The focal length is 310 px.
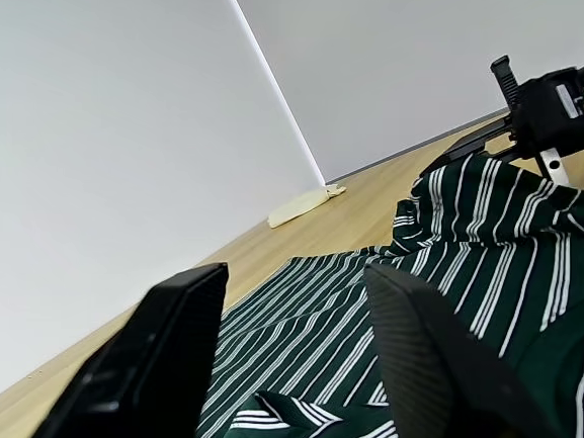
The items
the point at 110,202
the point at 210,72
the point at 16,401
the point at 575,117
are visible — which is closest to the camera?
the point at 575,117

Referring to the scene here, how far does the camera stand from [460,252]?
0.937 feet

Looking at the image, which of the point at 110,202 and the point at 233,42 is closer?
the point at 110,202

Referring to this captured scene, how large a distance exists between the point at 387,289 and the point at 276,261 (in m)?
0.465

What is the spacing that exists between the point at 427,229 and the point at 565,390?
18.3 cm

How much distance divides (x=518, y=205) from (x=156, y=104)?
766mm

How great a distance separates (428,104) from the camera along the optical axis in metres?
0.817

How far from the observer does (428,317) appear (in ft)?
0.210

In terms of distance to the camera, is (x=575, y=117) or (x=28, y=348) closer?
(x=575, y=117)

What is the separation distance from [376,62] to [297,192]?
1.361ft

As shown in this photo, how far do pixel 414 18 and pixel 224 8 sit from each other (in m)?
0.535

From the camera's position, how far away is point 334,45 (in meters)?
0.877

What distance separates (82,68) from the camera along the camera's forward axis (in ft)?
2.198

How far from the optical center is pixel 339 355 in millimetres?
242

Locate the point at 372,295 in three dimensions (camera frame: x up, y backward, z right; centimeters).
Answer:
(-2.3, -9.1, 2.4)

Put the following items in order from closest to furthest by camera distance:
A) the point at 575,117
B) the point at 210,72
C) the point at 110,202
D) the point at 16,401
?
the point at 575,117 < the point at 16,401 < the point at 110,202 < the point at 210,72

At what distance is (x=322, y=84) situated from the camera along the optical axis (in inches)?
36.84

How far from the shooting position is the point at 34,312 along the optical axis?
0.554 metres

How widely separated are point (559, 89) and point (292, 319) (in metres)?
0.309

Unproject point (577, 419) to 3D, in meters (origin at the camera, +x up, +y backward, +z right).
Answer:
(-0.092, -0.134, 0.131)

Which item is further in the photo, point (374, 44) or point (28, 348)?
point (374, 44)

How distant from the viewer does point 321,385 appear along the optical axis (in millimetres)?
224

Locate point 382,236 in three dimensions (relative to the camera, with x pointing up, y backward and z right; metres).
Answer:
(-0.024, -0.424, 0.125)
